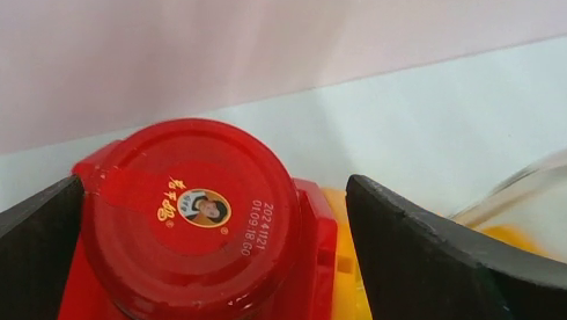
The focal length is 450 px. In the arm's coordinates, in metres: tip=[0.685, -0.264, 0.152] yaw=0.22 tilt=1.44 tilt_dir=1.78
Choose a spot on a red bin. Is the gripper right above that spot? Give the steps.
Red bin: pixel (314, 317)
Where the gripper would land: (213, 188)
Error right in the picture ≈ 0.045 m
Error up in the picture ≈ -0.032 m
Picture right, in the arm's axes = (cos(yaw), sin(yaw)) = (cos(0.22), sin(0.22)) = (0.976, 0.218)
Picture up, in the arm's axes = (-sin(yaw), cos(yaw)) = (-0.218, 0.976)
Move = error right × picture right + error up × picture up = 0.045 × (0.976, 0.218) + (-0.032) × (-0.218, 0.976) = (0.051, -0.021) m
Goal = tip + move = (0.685, -0.264) + (0.051, -0.021) = (0.736, -0.285) m
Length of the move = √(0.051² + (-0.021)²) = 0.055 m
Lined up (within 0.02 m)? 0.055 ≥ 0.02, so no
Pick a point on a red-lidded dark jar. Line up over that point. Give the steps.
Red-lidded dark jar: pixel (186, 224)
Where the gripper would land: (213, 188)
Error right in the picture ≈ -0.008 m
Error up in the picture ≈ -0.019 m
Picture right, in the arm's axes = (cos(yaw), sin(yaw)) = (cos(0.22), sin(0.22)) = (0.976, 0.218)
Picture up, in the arm's axes = (-sin(yaw), cos(yaw)) = (-0.218, 0.976)
Move = error right × picture right + error up × picture up = -0.008 × (0.976, 0.218) + (-0.019) × (-0.218, 0.976) = (-0.004, -0.020) m
Goal = tip + move = (0.685, -0.264) + (-0.004, -0.020) = (0.681, -0.284) m
Length of the move = √((-0.004)² + (-0.020)²) = 0.02040 m
Lined up before the move (within 0.02 m)? 0.02040 ≥ 0.02, so no
